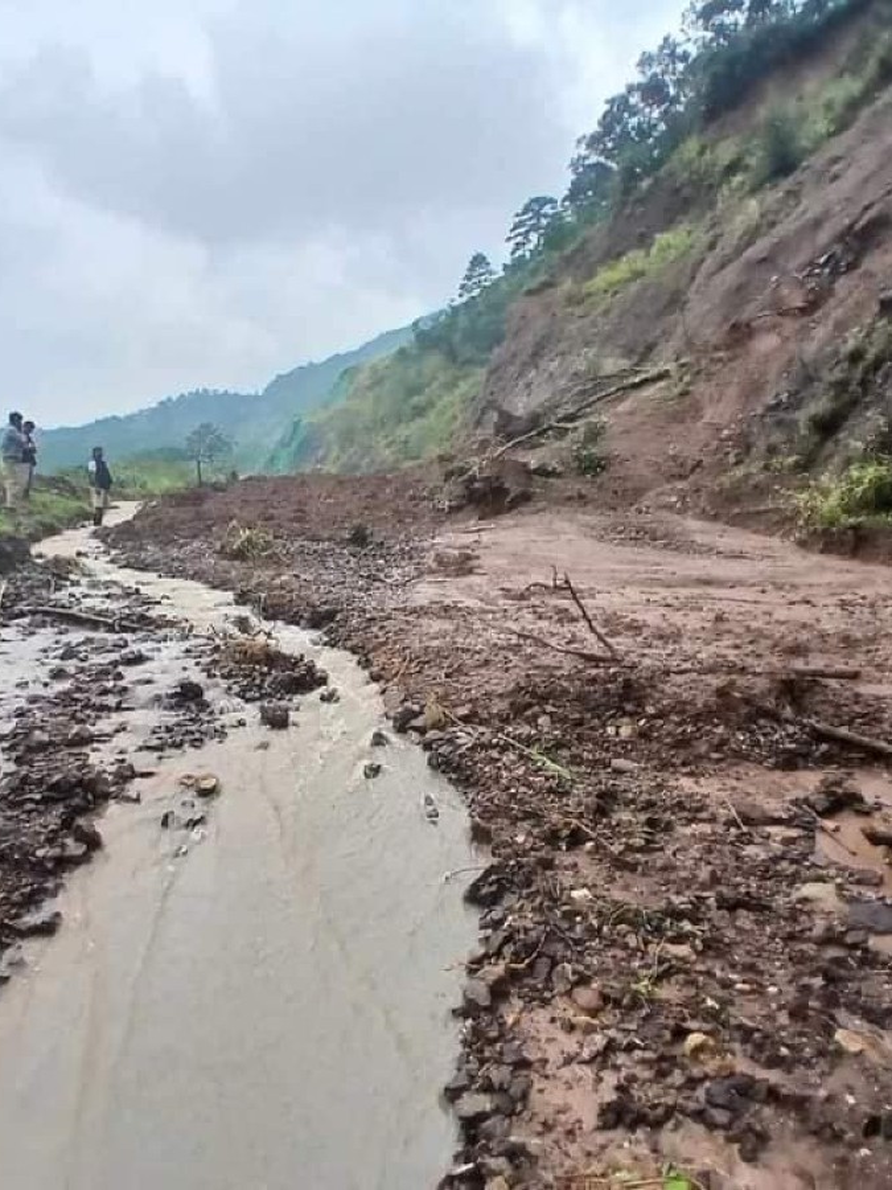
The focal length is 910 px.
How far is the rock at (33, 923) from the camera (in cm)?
473.8
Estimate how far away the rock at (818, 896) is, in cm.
423.4
